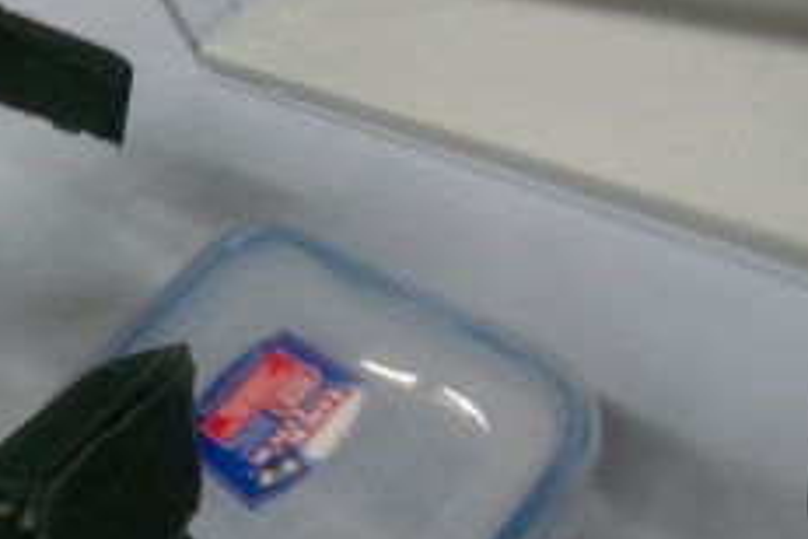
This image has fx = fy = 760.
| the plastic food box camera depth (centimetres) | 15.9 |
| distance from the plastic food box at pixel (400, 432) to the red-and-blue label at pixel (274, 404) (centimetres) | 3.1 |
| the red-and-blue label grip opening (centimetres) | 3.5 |
